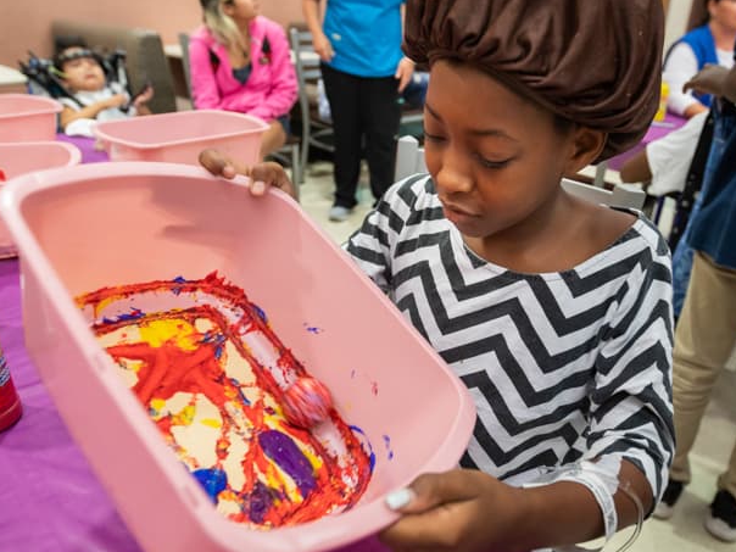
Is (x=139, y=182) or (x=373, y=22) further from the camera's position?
(x=373, y=22)

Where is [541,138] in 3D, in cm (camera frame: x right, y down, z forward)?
(17, -13, 53)

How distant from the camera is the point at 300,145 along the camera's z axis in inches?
155

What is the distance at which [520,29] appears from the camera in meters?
0.48

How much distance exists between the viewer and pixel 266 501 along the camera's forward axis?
0.64 meters

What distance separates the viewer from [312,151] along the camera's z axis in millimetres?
4121

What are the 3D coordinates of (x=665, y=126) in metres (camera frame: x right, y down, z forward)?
(1.14, -0.57, 2.11)

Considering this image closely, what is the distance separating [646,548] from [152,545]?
4.61 feet

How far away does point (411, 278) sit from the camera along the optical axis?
0.74 meters

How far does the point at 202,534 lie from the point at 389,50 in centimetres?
270

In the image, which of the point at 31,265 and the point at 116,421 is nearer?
the point at 116,421

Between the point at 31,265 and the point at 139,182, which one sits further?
the point at 139,182

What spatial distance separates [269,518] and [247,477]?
0.21 ft

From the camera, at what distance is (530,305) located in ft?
2.09

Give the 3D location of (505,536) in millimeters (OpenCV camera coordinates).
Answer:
(110, 207, 452)

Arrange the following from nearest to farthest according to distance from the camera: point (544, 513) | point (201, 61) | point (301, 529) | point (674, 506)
1. point (301, 529)
2. point (544, 513)
3. point (674, 506)
4. point (201, 61)

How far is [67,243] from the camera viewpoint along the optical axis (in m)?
0.73

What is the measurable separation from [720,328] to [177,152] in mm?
1277

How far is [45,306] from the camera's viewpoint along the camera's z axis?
481mm

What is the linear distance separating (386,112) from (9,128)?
1.83m

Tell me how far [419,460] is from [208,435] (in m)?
0.31

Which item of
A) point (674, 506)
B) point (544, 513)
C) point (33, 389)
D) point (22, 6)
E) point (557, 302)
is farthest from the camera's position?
point (22, 6)

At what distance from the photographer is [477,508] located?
0.42 meters
